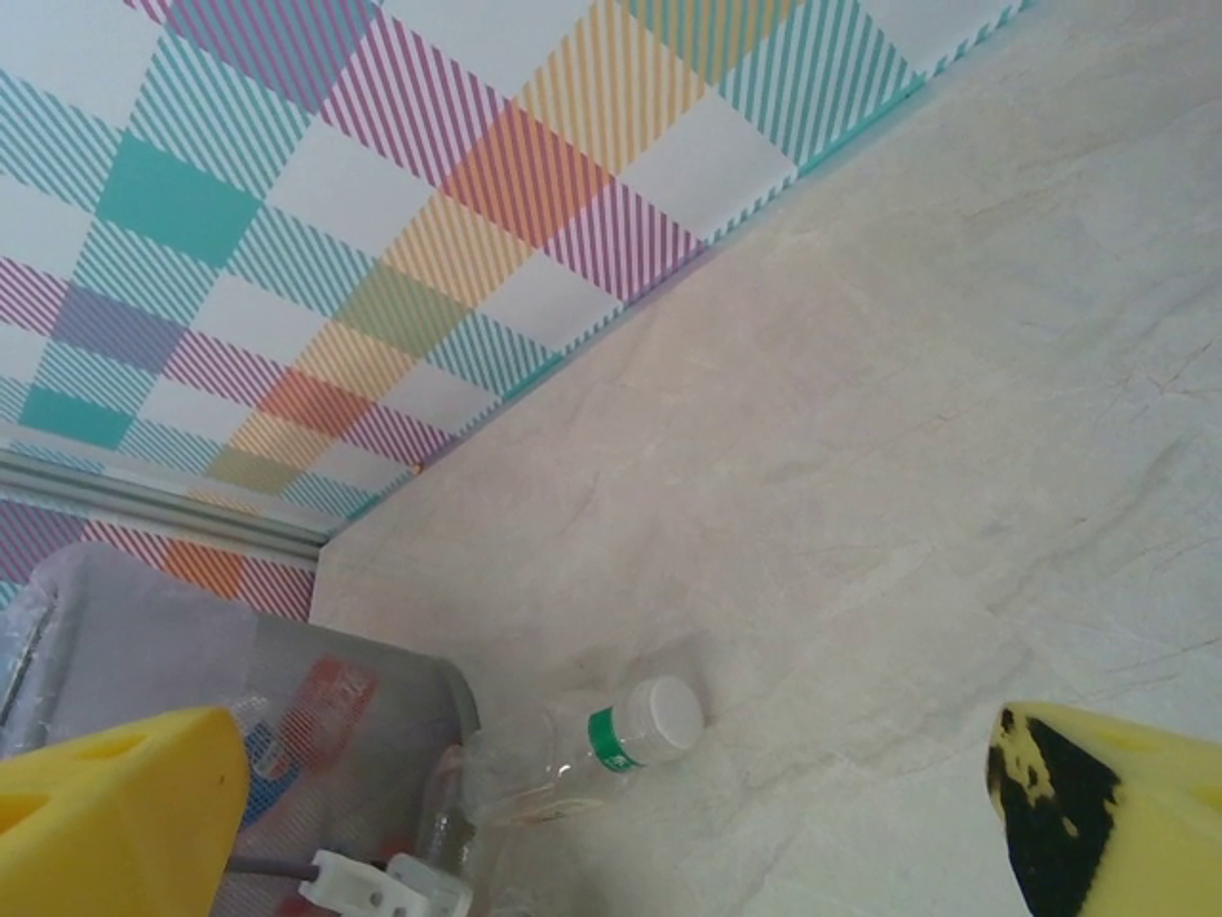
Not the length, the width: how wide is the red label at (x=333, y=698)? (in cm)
4.4
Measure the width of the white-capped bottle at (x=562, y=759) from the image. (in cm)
6.5
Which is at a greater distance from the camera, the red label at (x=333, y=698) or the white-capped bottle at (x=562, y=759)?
red label
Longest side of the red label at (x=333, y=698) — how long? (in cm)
7.2
